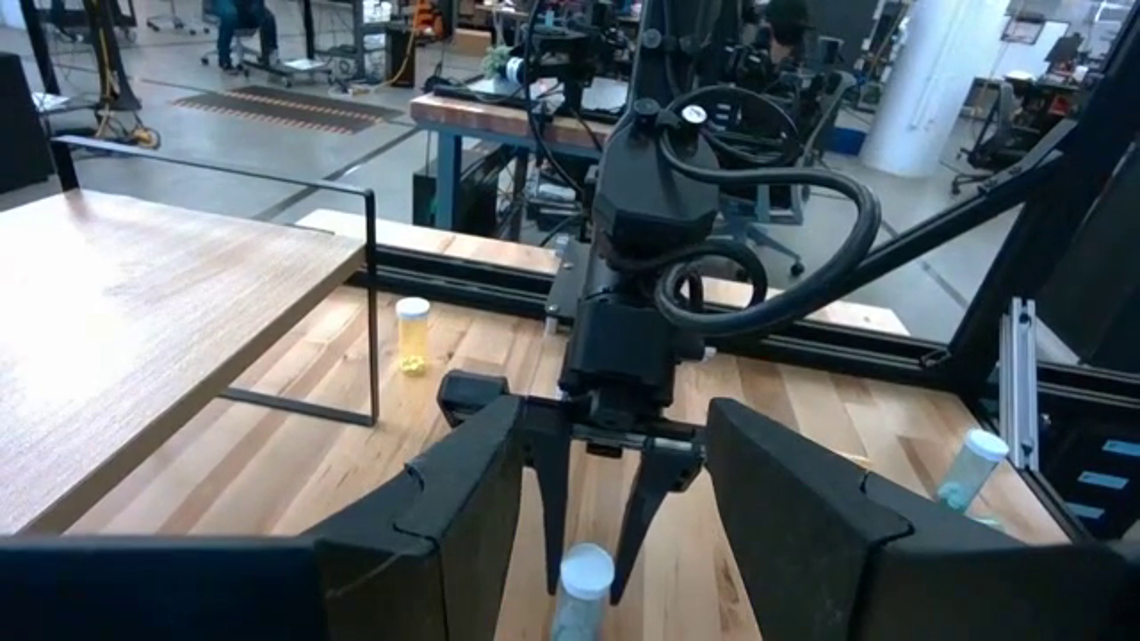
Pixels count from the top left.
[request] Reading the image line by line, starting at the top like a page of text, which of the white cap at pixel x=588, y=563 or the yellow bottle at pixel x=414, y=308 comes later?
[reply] The white cap.
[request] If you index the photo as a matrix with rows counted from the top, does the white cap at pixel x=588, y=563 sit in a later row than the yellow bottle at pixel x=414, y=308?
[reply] Yes.
